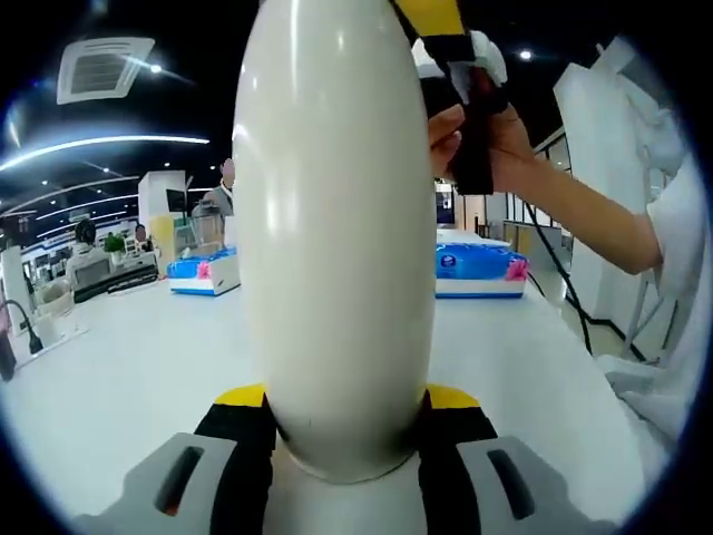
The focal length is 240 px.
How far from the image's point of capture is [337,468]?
0.074 m

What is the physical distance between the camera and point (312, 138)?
2.05 inches

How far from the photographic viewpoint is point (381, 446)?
0.073m

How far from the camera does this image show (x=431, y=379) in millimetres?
143

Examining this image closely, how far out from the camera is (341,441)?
70 mm

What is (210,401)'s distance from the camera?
11.8 centimetres

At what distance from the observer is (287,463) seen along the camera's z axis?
0.272ft

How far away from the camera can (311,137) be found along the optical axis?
0.171ft

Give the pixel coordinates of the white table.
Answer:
(123, 372)

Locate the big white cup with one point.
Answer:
(335, 222)
